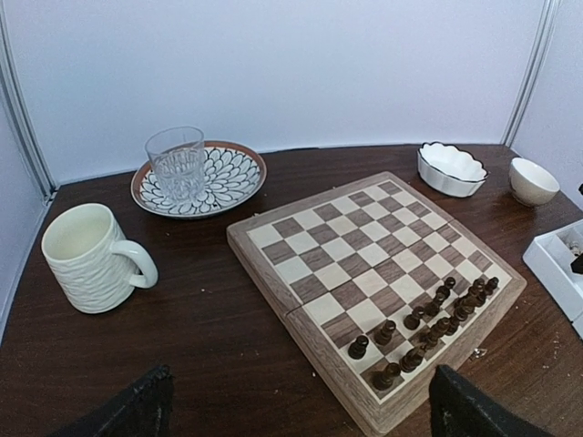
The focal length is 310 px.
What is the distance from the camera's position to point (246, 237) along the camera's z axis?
1.182 ft

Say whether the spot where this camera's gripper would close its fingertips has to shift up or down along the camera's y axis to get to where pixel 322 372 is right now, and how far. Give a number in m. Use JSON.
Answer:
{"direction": "down", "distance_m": 0.077}

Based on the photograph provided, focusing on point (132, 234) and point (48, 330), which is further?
point (132, 234)

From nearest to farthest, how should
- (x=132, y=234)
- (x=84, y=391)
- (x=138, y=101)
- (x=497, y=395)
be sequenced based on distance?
1. (x=84, y=391)
2. (x=497, y=395)
3. (x=132, y=234)
4. (x=138, y=101)

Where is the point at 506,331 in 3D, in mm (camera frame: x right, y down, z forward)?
(252, 127, 301)

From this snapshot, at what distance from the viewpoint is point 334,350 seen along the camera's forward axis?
260 mm

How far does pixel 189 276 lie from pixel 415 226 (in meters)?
0.296

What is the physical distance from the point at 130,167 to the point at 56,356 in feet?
1.278

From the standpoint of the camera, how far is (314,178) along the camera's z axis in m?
0.507

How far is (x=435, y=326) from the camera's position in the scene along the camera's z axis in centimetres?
25.0

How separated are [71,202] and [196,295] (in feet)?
1.044

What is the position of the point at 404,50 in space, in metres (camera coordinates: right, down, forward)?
(0.210, -0.357, 0.524)

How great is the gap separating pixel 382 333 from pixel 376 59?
1.663 ft

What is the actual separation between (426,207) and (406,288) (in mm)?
164

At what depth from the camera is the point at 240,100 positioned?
20.19 inches

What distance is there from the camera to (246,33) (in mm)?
436

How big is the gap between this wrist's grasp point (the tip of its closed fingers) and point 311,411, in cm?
18.2

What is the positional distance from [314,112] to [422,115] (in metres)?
0.265

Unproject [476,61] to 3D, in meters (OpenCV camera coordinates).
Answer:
(0.421, -0.396, 0.573)

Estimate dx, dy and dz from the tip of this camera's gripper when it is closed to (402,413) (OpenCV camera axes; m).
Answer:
(0.085, 0.103, 0.123)

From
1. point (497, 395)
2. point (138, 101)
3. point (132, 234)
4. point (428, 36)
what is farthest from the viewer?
point (428, 36)

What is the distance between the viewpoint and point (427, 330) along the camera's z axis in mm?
278

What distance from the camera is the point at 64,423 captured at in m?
0.191

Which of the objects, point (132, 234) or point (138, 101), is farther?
point (138, 101)

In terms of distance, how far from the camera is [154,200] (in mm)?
417

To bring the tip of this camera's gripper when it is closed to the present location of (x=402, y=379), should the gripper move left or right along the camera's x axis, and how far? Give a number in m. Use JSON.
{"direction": "right", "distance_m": 0.090}
